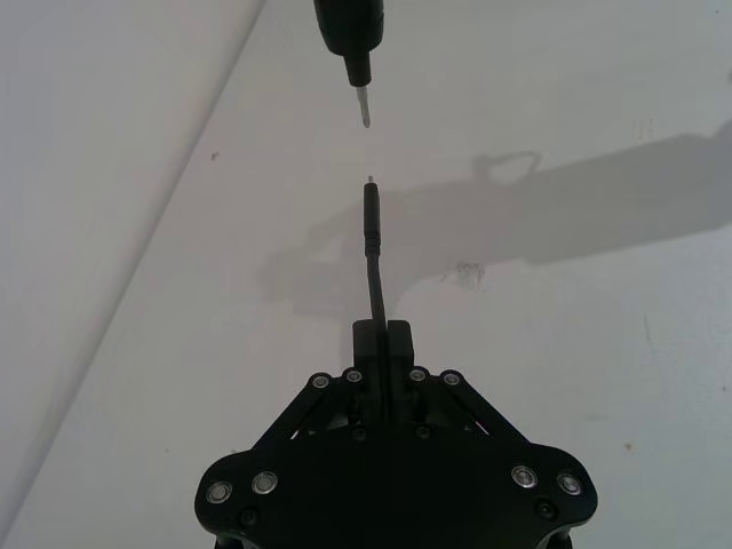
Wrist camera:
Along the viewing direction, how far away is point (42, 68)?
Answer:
363 millimetres.
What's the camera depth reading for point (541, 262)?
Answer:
265 millimetres.
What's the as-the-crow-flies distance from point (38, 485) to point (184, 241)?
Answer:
207 millimetres.
